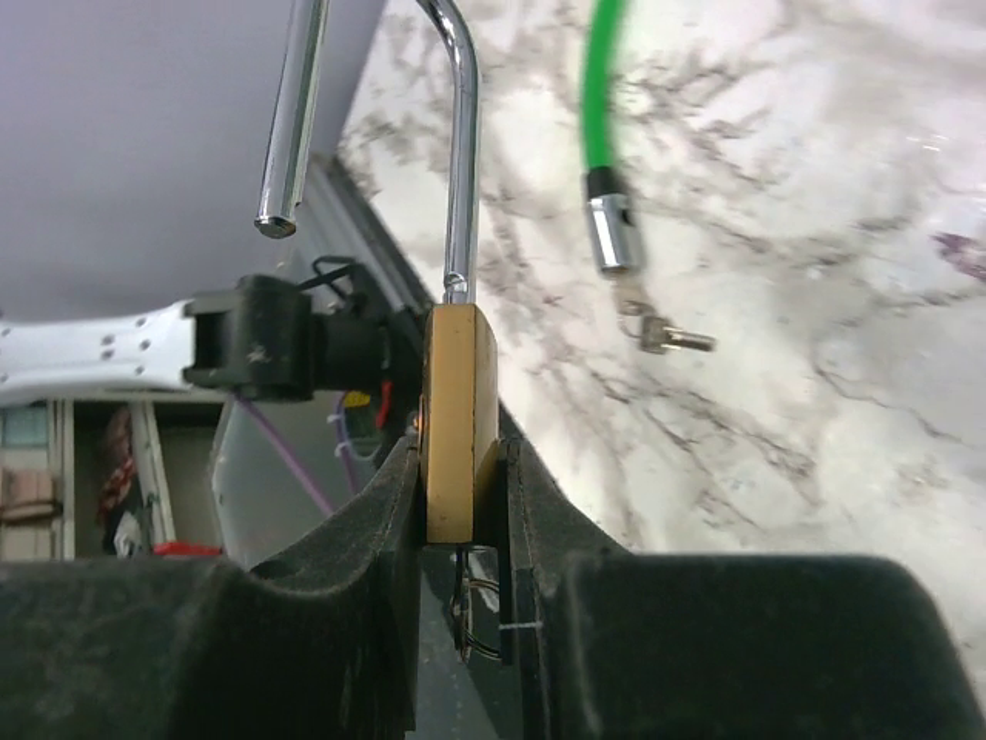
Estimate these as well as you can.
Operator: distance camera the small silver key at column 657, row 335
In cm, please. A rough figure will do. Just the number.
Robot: 30
